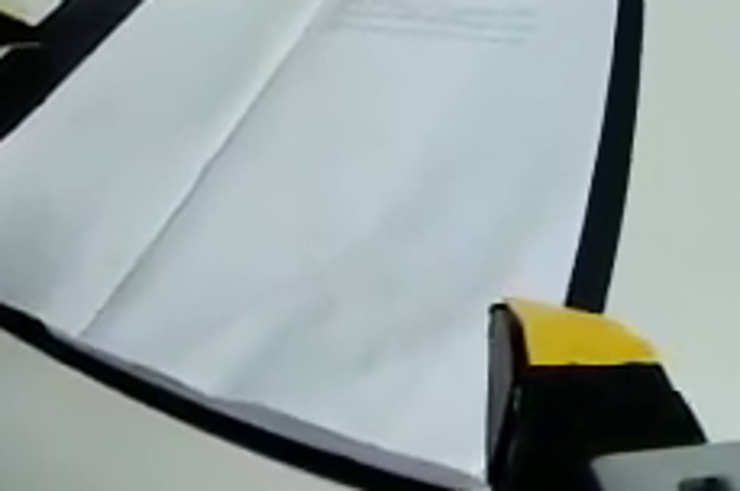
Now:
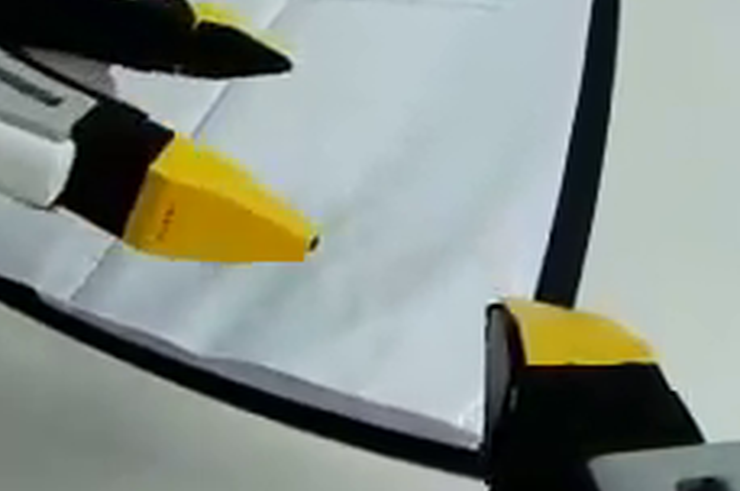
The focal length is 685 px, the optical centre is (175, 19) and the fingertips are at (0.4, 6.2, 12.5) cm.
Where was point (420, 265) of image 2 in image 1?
[438, 306]
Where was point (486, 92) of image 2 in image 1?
[507, 126]
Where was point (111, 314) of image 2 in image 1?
[121, 351]
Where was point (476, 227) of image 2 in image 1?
[496, 266]
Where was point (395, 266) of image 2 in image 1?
[413, 307]
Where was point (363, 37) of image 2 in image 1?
[382, 69]
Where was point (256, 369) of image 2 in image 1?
[270, 413]
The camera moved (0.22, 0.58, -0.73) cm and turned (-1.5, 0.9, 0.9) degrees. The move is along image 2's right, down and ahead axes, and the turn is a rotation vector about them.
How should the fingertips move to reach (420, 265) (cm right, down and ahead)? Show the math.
In image 1: (438, 306)
Lens distortion: too large to triangulate
Estimated depth ≈ 22.9 cm
Right of the camera ≈ 9.0 cm
Down from the camera ≈ 9.1 cm
From the fingertips = (right, down, depth) − fingertips = (9.0, 9.1, 22.9) − (0.4, 6.2, 12.5) = (8.6, 2.9, 10.4) cm
Between the fingers? no
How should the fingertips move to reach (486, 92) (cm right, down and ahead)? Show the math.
In image 1: (507, 126)
Lens distortion: too large to triangulate
Estimated depth ≈ 29.3 cm
Right of the camera ≈ 14.4 cm
Down from the camera ≈ 3.4 cm
From the fingertips = (right, down, depth) − fingertips = (14.4, 3.4, 29.3) − (0.4, 6.2, 12.5) = (14.0, -2.8, 16.8) cm
Between the fingers? no
